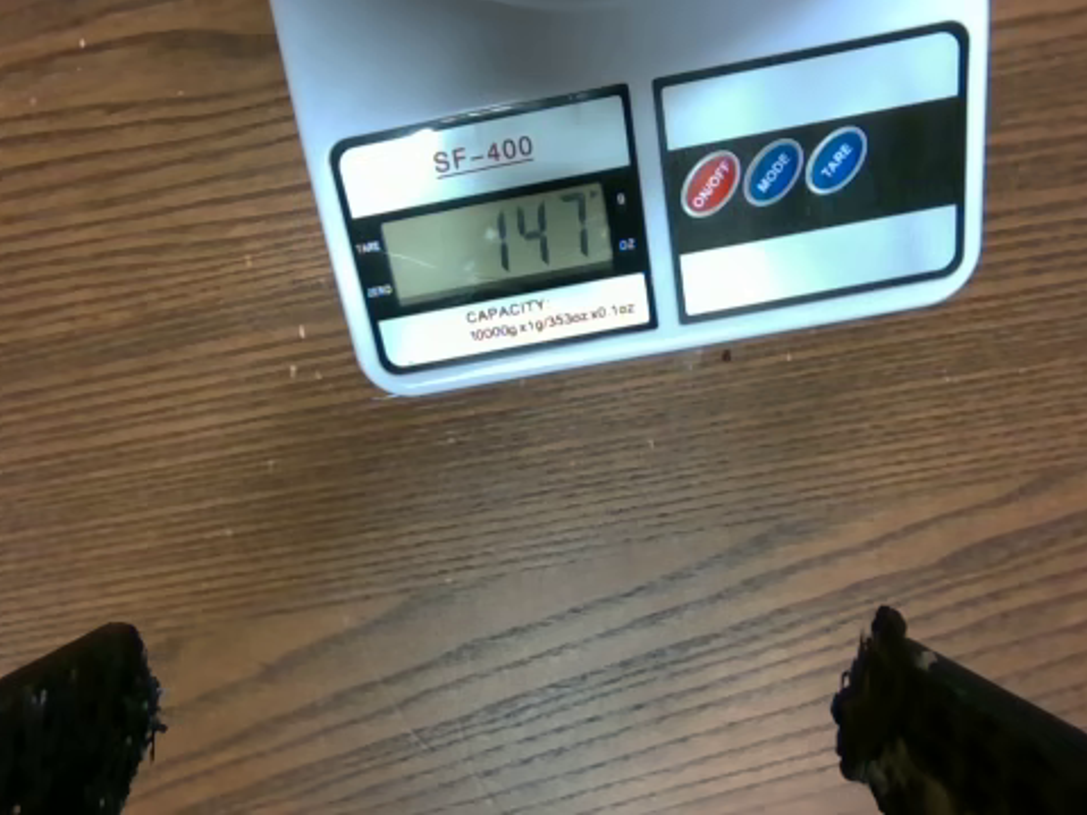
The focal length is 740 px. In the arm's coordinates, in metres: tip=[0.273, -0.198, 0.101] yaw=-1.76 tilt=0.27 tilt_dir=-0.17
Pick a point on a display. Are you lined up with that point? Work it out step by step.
Display: at (523, 237)
Where the gripper would land: (513, 457)
Gap right in the image ≈ 0.002 m
Gap up in the image ≈ 0.058 m
Image right, in the arm's axes = (cos(yaw), sin(yaw)) = (cos(-1.76), sin(-1.76)) = (-0.188, -0.982)
Image up, in the arm's axes = (-sin(yaw), cos(yaw)) = (0.982, -0.188)
Move = gap right × image right + gap up × image up = 0.002 × (-0.188, -0.982) + 0.058 × (0.982, -0.188) = (0.057, -0.013) m
Target = tip + move = (0.273, -0.198) + (0.057, -0.013) = (0.330, -0.211) m
Distance to move = √(0.057² + (-0.013)²) = 0.058 m
Lined up (within 0.02 m)? 0.058 ≥ 0.02, so no
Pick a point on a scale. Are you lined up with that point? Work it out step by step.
Scale: at (634, 178)
Where the gripper would land: (513, 457)
Gap right in the image ≈ 0.027 m
Gap up in the image ≈ 0.071 m
Image right, in the arm's axes = (cos(yaw), sin(yaw)) = (cos(-1.76), sin(-1.76)) = (-0.188, -0.982)
Image up, in the arm's axes = (-sin(yaw), cos(yaw)) = (0.982, -0.188)
Move = gap right × image right + gap up × image up = 0.027 × (-0.188, -0.982) + 0.071 × (0.982, -0.188) = (0.065, -0.040) m
Target = tip + move = (0.273, -0.198) + (0.065, -0.040) = (0.338, -0.238) m
Distance to move = √(0.065² + (-0.040)²) = 0.076 m
Lined up (within 0.02 m)? 0.076 ≥ 0.02, so no
